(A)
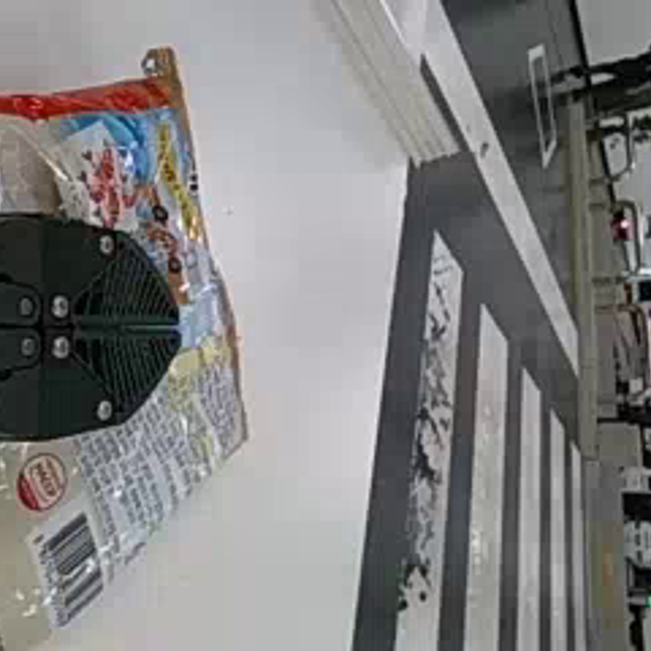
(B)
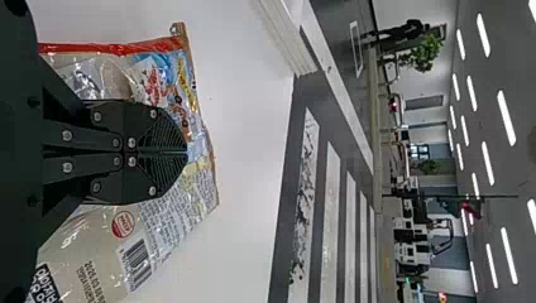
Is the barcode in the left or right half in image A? left
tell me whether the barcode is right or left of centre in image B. left
